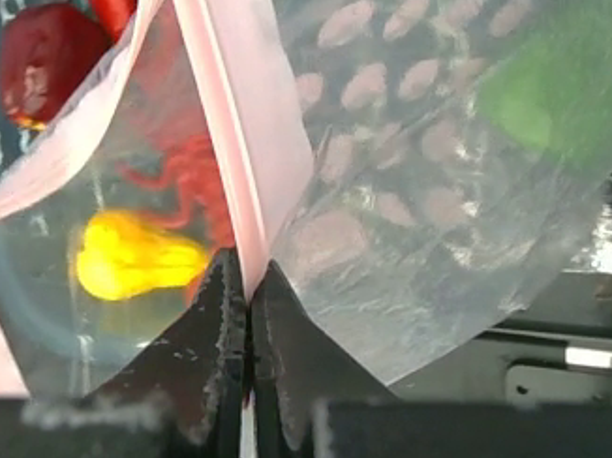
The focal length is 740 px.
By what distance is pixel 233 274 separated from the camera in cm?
12.8

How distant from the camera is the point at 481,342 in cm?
45.2

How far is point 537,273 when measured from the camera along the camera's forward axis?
1.414 ft

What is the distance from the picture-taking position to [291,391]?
8.1 centimetres

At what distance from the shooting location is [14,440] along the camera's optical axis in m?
0.033

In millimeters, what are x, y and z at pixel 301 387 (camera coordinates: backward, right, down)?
(-83, -1, 17)

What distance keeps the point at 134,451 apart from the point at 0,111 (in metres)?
0.603

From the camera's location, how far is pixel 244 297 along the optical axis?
0.119 meters

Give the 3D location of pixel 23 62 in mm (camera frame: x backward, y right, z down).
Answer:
(-464, -185, -109)

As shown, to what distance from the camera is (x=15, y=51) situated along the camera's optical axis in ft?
1.537

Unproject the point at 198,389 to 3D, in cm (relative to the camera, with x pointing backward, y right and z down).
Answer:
(-8.1, -1.2, 1.7)

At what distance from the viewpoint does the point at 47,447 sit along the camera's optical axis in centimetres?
3.3

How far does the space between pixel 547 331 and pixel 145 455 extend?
0.437 meters

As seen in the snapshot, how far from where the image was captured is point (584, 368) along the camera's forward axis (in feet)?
1.403

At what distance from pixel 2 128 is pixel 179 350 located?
550mm
